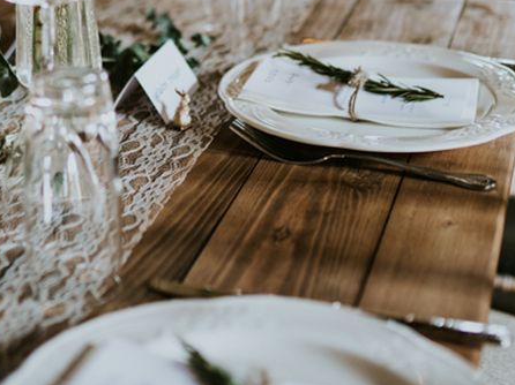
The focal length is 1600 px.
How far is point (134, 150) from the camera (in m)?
1.284
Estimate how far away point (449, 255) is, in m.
1.097
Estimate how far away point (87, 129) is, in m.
1.044
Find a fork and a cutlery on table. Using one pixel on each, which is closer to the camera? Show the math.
Fork: pixel (360, 161), depth ≈ 123.3 cm
Cutlery on table: pixel (410, 319), depth ≈ 101.1 cm
Compare the depths: 101.1 < 123.3
Closer to the camera: cutlery on table
